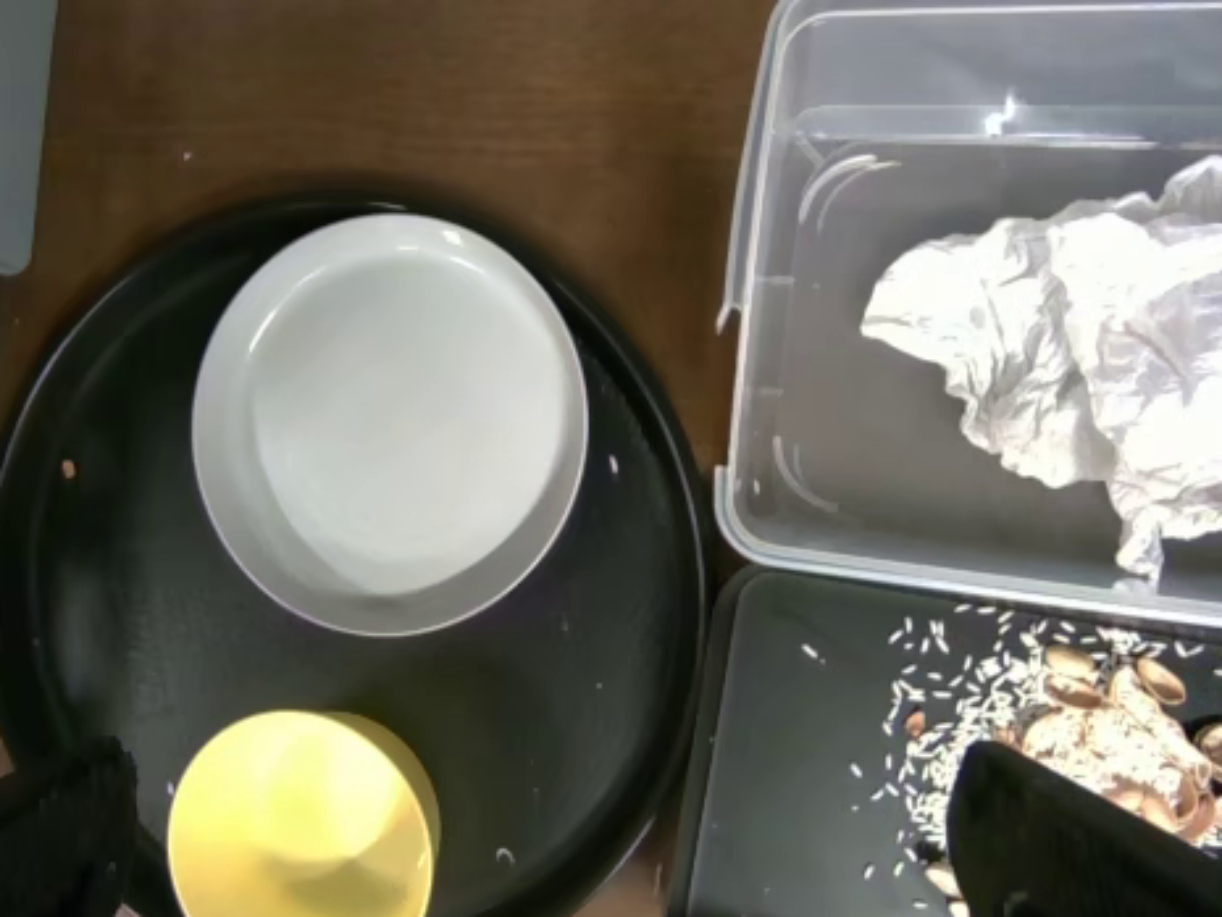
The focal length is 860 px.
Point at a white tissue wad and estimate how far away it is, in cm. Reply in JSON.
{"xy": [1149, 332], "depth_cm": 29.8}
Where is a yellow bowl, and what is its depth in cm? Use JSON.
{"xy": [308, 805], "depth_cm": 39.3}
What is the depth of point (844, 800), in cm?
35.3
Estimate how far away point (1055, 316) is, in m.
0.321
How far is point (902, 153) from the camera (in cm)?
35.1
